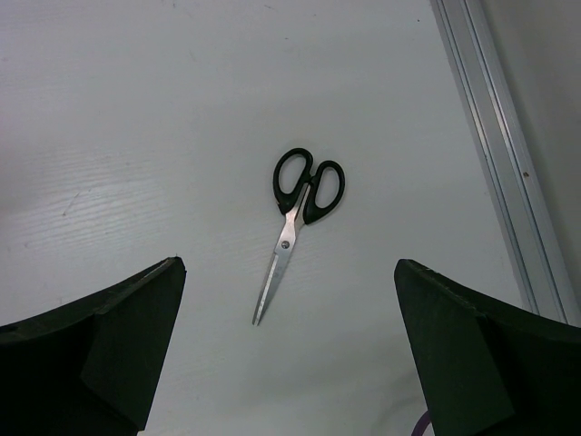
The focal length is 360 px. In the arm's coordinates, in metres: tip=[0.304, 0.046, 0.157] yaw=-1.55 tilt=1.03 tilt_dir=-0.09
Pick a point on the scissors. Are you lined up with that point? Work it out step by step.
Scissors: at (297, 204)
Spot straight below the gripper: (256, 271)
Gap right in the image ≈ 0.034 m
Gap up in the image ≈ 0.057 m
Image right, in the arm's axes = (cos(yaw), sin(yaw)) = (cos(-1.55), sin(-1.55)) = (0.021, -1.000)
Image up, in the arm's axes = (-sin(yaw), cos(yaw)) = (1.000, 0.021)
Move = gap right · image right + gap up · image up = 0.034 · (0.021, -1.000) + 0.057 · (1.000, 0.021) = (0.058, -0.033) m
Goal = tip + move = (0.304, 0.046) + (0.058, -0.033) = (0.362, 0.013) m
Distance to move = √(0.058² + (-0.033)²) = 0.067 m
Lined up (within 0.02 m)? 0.067 ≥ 0.02, so no
